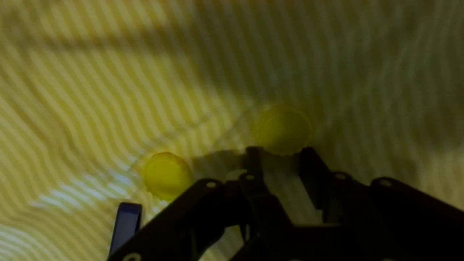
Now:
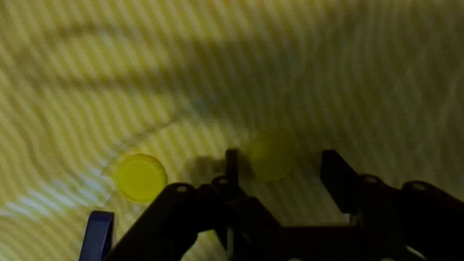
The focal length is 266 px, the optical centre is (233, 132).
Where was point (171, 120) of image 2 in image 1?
[201, 120]
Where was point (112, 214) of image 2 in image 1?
[140, 205]
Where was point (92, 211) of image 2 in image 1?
[121, 203]
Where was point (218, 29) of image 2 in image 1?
[255, 26]
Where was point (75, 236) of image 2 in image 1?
[104, 226]
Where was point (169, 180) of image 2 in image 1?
[197, 177]
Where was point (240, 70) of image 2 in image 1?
[276, 71]
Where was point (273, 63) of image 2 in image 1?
[312, 65]
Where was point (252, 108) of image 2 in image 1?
[286, 110]
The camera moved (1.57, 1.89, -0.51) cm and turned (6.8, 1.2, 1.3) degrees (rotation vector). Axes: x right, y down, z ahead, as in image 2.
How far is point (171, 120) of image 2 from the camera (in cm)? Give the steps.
Same point in image 1: (201, 120)
Lens distortion: small
Without the rotation = (201, 120) rotated by (-6.8, -1.2, -1.3) degrees = (195, 152)
Disparity in y = 152 - 120 = 32 px
Pixels from centre = 152 - 132 = 20 px
Depth = (focal length * move down - pixels from centre * move ahead) / disparity = (266 * 1.89 - 20 * (-0.51)) / 32 = (502.74 - (-10.2)) / 32 = 512.94 / 32 = 16.0 cm
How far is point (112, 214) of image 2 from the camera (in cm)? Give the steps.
Same point in image 1: (140, 205)
Lens distortion: small
Without the rotation = (140, 205) rotated by (-6.8, -1.2, -1.3) degrees = (132, 243)
Disparity in y = 243 - 214 = 29 px
Pixels from centre = 243 - 132 = 111 px
Depth = (focal length * move down - pixels from centre * move ahead) / disparity = (266 * 1.89 - 111 * (-0.51)) / 29 = (502.74 - (-56.61)) / 29 = 559.35 / 29 = 19.3 cm
